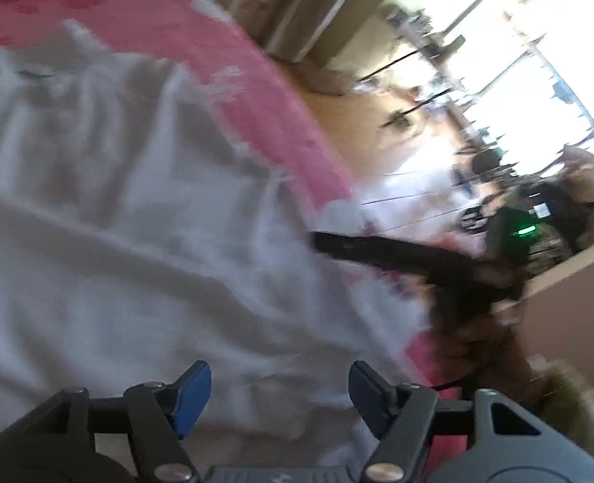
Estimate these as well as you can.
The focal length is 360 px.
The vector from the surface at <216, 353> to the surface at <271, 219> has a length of 17.5 cm.
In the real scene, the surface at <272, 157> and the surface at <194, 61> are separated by 31.6 cm, point to point.
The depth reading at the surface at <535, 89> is 233.9 cm.
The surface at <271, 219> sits 41.4 cm from the camera.
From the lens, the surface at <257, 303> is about 33.9 cm away.
